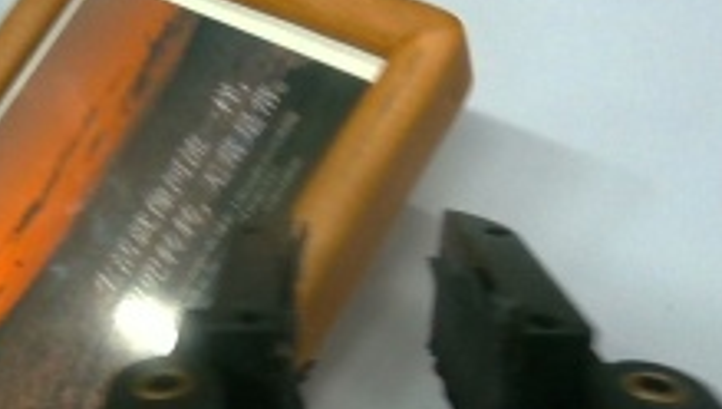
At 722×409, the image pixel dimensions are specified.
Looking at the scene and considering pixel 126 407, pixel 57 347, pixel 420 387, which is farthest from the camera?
pixel 420 387

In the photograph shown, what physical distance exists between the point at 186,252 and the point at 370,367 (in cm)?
5.6

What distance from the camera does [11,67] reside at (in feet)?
0.60

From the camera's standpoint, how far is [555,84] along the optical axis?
223mm

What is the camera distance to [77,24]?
18.5cm

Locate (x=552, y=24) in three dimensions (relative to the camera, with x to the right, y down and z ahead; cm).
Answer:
(6.0, -5.7, 23.7)

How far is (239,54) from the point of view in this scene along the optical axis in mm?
168

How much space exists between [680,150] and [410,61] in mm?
93

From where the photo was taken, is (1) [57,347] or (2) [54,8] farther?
(2) [54,8]

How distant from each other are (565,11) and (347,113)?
11.7 cm

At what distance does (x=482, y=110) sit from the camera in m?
0.22

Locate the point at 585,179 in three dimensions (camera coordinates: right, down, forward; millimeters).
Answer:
(60, -6, 202)

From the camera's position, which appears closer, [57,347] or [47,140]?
[57,347]

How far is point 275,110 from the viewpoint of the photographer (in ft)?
0.53

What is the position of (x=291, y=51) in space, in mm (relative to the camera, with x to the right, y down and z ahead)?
(-16, -35, 165)

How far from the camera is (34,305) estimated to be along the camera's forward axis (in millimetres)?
157

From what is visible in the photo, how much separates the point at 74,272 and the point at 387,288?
7.9 centimetres

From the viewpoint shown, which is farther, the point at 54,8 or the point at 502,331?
the point at 54,8

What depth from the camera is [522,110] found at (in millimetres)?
218

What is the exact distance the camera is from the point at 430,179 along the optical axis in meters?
0.21

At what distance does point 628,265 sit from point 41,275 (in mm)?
143

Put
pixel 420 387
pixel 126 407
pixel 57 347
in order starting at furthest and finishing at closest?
pixel 420 387
pixel 57 347
pixel 126 407
